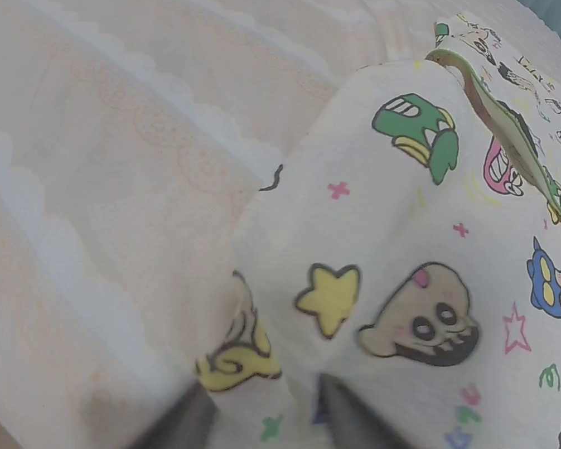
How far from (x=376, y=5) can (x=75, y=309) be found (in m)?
0.309

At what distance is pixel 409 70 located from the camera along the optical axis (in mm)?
141

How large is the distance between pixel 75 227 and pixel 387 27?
0.821ft

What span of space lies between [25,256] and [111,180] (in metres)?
0.040

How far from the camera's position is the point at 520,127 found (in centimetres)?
15.2

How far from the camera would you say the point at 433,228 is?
11.1cm

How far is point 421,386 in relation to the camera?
87 millimetres

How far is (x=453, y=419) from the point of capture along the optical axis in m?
0.085

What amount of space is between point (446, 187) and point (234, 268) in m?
0.099

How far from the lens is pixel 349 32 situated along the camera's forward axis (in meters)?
0.178

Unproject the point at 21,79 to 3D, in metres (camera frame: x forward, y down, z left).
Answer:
(0.106, -0.076, 0.132)

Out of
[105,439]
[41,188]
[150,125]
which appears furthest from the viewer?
[150,125]

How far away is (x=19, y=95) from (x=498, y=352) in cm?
24.8

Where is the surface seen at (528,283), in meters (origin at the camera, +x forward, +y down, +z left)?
(0.115, 0.029, -0.123)

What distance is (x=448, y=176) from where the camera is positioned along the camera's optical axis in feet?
0.393

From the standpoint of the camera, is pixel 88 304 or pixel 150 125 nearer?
pixel 88 304

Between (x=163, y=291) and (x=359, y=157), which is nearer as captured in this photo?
(x=163, y=291)

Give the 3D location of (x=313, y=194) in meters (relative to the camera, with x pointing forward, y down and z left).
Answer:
(0.087, -0.009, -0.010)

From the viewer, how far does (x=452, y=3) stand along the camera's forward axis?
1.026ft

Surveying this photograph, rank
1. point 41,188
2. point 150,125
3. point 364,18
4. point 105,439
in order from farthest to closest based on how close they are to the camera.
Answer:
point 364,18
point 150,125
point 41,188
point 105,439

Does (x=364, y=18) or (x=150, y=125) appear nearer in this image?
(x=150, y=125)

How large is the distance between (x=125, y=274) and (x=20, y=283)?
3.8 cm

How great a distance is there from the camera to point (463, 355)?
0.094 meters
